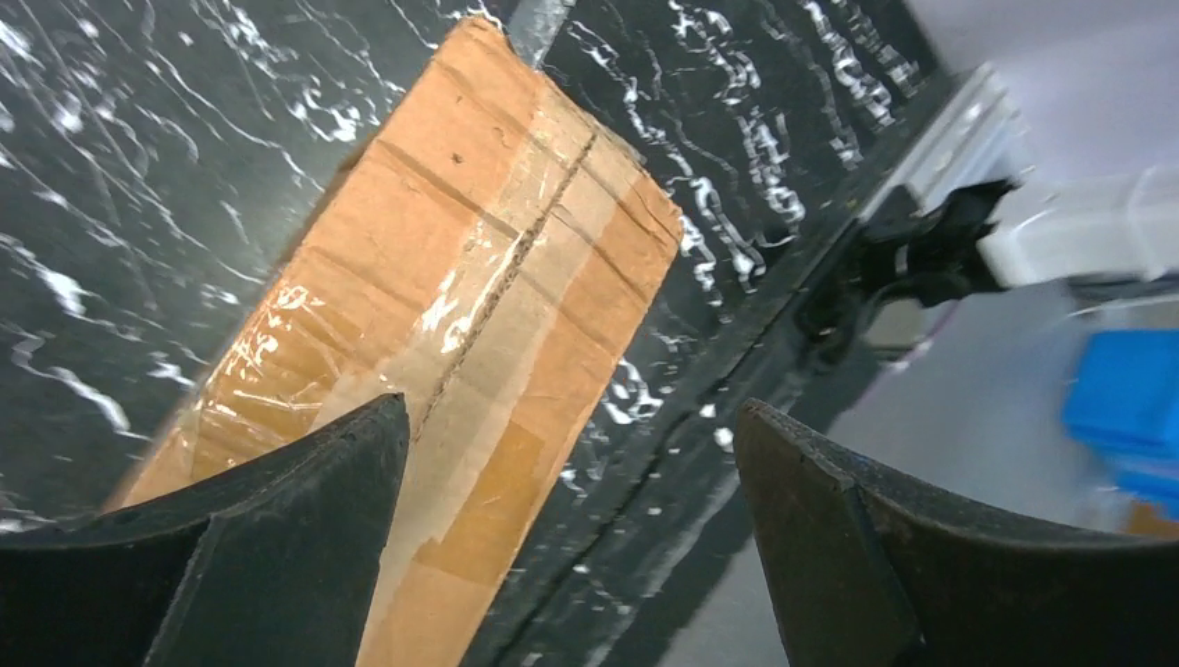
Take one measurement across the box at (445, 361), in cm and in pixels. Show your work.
True size ≈ 12.7 cm
Edge pixels: (291, 255), (570, 446)
Size in pixels = sqrt((570 - 291)^2 + (446 - 255)^2) = 338 px
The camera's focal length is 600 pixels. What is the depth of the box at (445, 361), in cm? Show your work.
Distance = focal length * true size / size in pixels = 600 * 12.7 / 338 = 22.5 cm
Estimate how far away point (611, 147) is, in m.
0.249
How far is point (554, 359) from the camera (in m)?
0.241
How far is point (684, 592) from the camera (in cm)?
51.3
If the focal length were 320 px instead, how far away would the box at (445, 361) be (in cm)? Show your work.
Distance = focal length * true size / size in pixels = 320 * 12.7 / 338 = 12.0 cm
